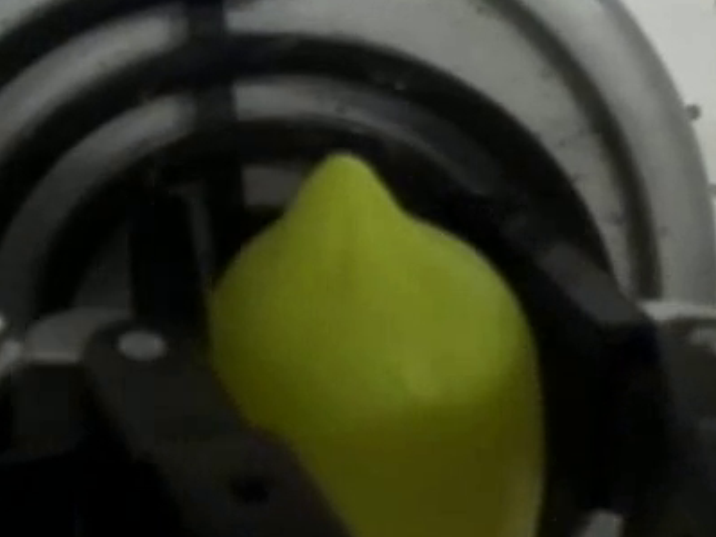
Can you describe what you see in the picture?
A yellow-green, lemon-shaped object with a pointed tip sits among dark gripper parts, in front of grey and black curved rings.
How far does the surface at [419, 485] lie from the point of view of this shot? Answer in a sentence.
From where the picture was taken, the surface at [419, 485] is about 14.2 cm away.
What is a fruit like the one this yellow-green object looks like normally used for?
A lemon is normally used to add sour flavour to food and drinks.
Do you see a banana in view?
No, there isn't one.
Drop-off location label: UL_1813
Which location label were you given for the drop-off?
UL_1813
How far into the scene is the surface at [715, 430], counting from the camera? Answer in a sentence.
The surface at [715, 430] sits 11.5 cm from the camera.
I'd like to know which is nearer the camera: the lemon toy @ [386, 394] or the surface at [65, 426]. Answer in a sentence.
Of the lemon toy @ [386, 394] and the surface at [65, 426], the lower depth value goes to the surface at [65, 426].
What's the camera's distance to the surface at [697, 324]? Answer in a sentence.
In this image, the depth of the surface at [697, 324] is roughly 13.9 cm.
